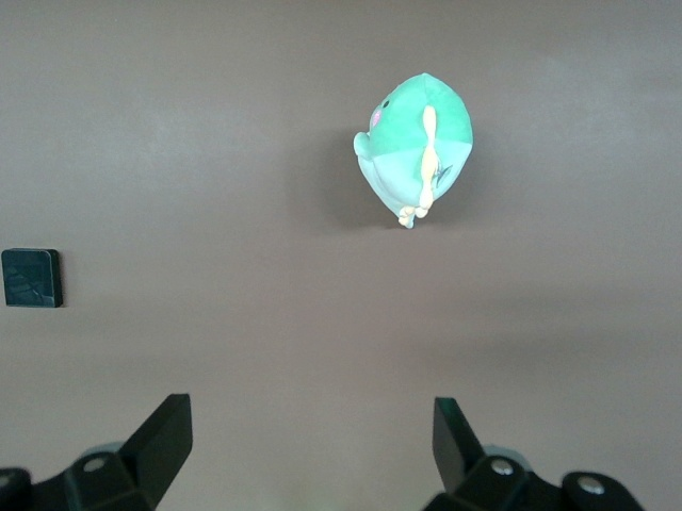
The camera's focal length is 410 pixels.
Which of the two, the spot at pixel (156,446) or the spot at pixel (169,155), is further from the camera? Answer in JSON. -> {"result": "spot at pixel (169,155)"}
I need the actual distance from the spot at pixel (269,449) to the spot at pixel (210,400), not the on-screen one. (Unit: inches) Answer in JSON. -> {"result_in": 4.6}
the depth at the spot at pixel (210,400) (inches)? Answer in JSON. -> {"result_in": 24.5}
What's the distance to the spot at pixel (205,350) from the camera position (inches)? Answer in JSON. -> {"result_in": 24.0}
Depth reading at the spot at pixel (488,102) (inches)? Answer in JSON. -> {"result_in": 21.6}
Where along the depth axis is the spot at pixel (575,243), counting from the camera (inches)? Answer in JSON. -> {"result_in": 22.6}
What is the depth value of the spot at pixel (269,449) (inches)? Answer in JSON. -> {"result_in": 24.9}
